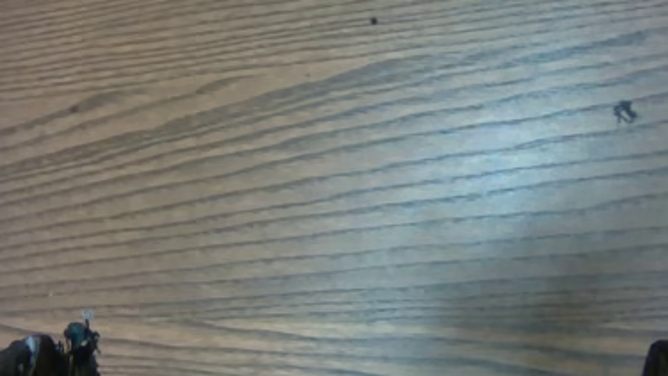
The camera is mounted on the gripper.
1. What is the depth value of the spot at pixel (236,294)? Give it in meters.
0.285 m.
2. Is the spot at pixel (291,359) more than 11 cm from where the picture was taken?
Yes.
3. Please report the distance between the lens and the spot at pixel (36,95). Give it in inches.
13.1 in.
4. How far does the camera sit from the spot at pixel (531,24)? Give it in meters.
0.245 m.
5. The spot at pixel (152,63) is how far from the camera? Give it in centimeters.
30.7 cm.
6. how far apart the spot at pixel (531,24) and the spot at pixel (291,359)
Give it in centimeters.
18.6 cm.
